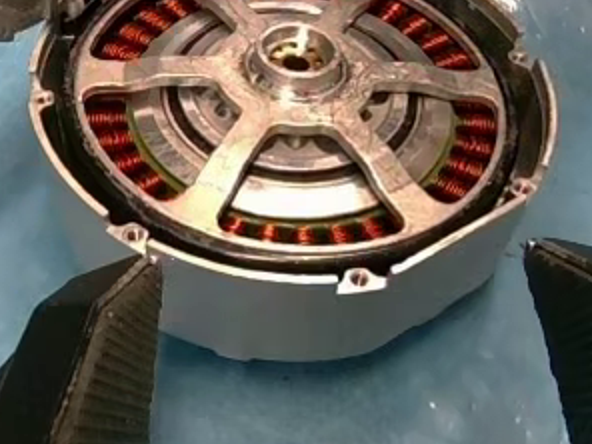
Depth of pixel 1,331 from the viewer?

0.129 m, roughly.

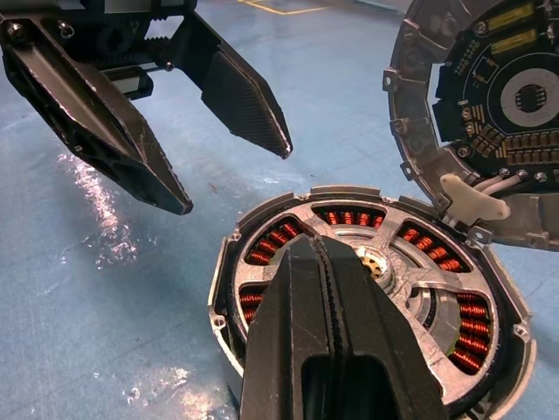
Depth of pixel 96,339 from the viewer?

0.128 m, roughly.

